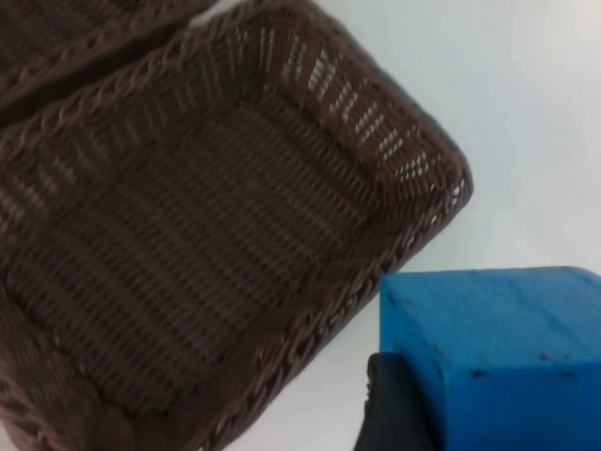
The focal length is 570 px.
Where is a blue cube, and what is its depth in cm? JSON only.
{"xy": [500, 345], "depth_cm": 9.6}
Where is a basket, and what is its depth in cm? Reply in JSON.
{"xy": [208, 209], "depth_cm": 36.7}
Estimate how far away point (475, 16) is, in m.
0.528
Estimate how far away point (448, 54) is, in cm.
49.9
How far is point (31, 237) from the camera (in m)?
0.330
